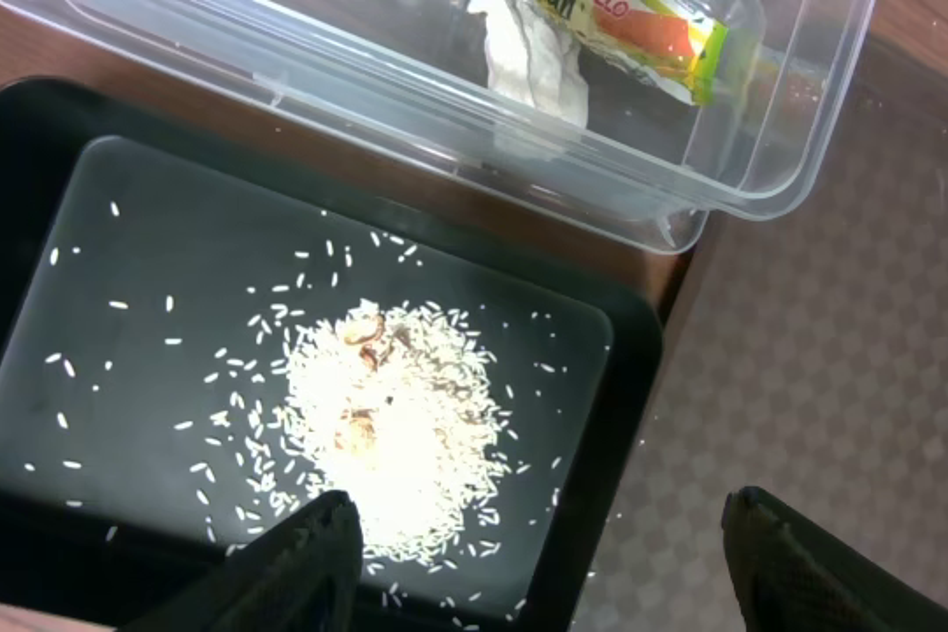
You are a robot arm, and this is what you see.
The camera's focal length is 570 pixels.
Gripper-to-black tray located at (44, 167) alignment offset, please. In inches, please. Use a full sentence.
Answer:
Aiming the tool tip at the black tray located at (44, 167) without moving forward requires 8 in left and 1 in up.
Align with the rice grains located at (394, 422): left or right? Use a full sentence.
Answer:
Aligning the TCP with the rice grains located at (394, 422) requires a shift to the left.
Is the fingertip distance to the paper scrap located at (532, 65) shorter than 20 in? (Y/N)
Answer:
Y.
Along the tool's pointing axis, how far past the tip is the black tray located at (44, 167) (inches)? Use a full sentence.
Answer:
The along-axis distance from the fingertips to the black tray located at (44, 167) works out to 6 in.
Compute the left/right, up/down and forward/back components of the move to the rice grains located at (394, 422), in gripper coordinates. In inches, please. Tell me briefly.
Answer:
Go 3 in left, 3 in down and 5 in forward.
